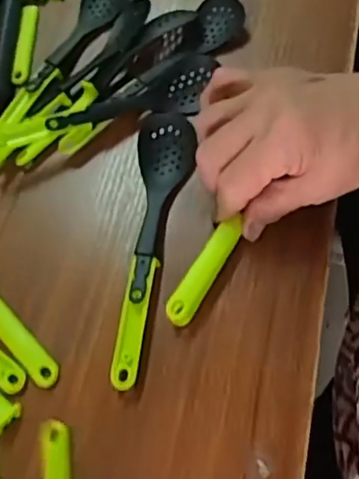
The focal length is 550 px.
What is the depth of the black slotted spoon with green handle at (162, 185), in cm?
34.9
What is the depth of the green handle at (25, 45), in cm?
44.2
